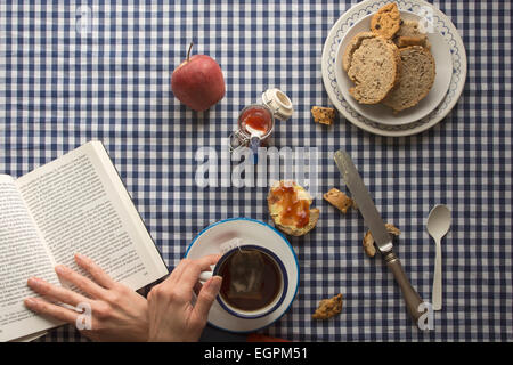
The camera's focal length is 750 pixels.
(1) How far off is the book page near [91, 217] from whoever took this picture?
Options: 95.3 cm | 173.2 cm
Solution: 95.3 cm
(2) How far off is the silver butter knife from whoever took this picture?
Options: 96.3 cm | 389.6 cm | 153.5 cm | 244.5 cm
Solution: 96.3 cm
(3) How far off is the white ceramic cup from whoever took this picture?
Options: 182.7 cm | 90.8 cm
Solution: 90.8 cm
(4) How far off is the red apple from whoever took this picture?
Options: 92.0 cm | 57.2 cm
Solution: 92.0 cm
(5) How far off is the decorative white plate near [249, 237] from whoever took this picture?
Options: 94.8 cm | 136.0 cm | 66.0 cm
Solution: 94.8 cm
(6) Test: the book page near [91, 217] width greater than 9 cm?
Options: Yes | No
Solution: Yes
